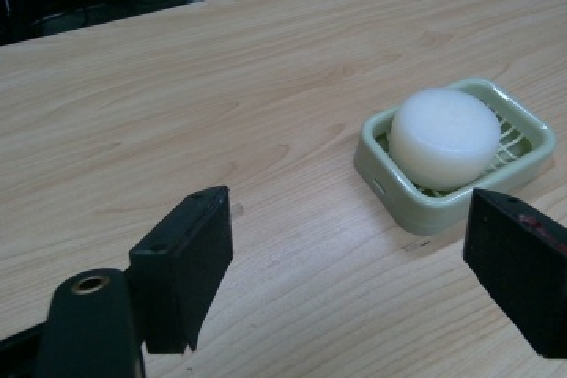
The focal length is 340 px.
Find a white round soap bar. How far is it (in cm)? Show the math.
Position in the image: (446, 128)
Endpoints: (405, 174), (479, 100)
Size in pixels = √((479 - 405)² + (174 - 100)²) = 105 px
Actual size ≈ 6.7 cm
Distance = focal length × actual size / size in pixels = 340 × 6.7 / 105 = 21.7 cm
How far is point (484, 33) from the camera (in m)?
0.352
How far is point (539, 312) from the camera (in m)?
0.072
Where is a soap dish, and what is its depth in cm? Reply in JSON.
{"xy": [424, 208], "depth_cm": 20.2}
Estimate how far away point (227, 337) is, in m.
0.188
